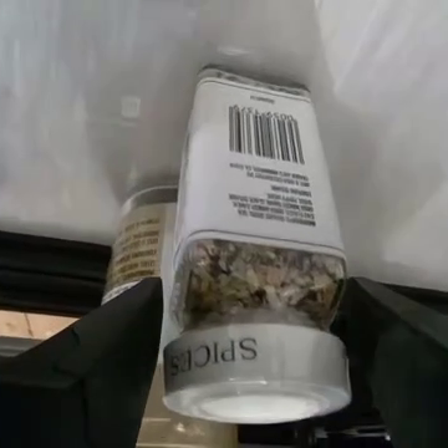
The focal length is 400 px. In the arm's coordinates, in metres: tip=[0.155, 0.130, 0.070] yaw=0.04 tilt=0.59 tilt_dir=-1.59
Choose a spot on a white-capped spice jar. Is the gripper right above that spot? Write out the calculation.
White-capped spice jar: at (255, 269)
Where the gripper would land: (260, 298)
Error right in the picture: about -0.002 m
Error up in the picture: about 0.020 m
Picture right, in the arm's axes = (cos(yaw), sin(yaw)) = (cos(0.04), sin(0.04)) = (0.999, 0.040)
Picture up, in the arm's axes = (-sin(yaw), cos(yaw)) = (-0.040, 0.999)
Move = error right * picture right + error up * picture up = -0.002 * (0.999, 0.040) + 0.020 * (-0.040, 0.999) = (-0.003, 0.020) m
Target = tip + move = (0.155, 0.130) + (-0.003, 0.020) = (0.152, 0.150) m
Distance to move = sqrt((-0.003)^2 + 0.020^2) = 0.02022 m
Lined up (within 0.02 m)? 0.02022 >= 0.02, so no
